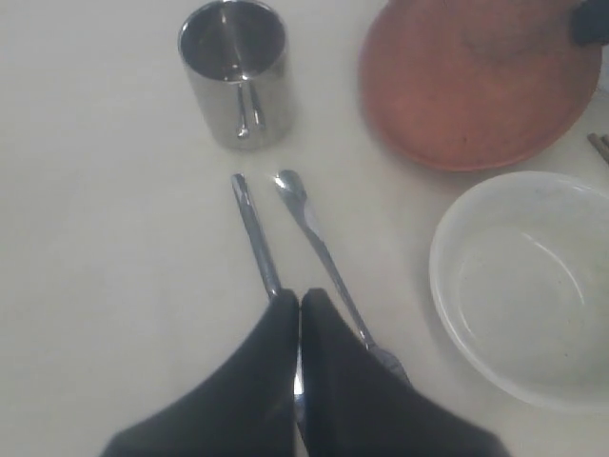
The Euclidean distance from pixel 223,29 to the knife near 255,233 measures 136mm.
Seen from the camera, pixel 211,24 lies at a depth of 302mm.
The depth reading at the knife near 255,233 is 316mm.
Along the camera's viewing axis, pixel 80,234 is 322mm out.
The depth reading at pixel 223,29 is 309mm.
